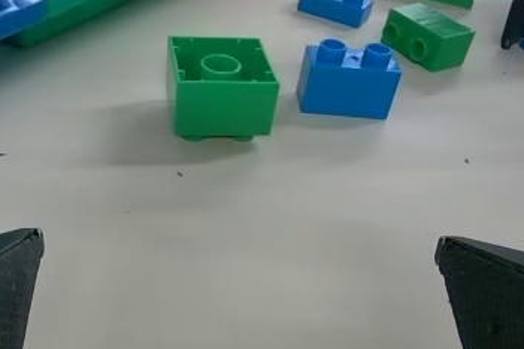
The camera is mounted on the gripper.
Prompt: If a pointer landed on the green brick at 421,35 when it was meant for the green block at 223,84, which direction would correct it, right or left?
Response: left

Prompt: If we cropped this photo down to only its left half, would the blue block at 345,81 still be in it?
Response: no

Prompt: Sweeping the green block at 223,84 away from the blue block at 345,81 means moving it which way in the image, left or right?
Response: left

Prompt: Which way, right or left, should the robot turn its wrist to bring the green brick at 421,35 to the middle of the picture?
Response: right

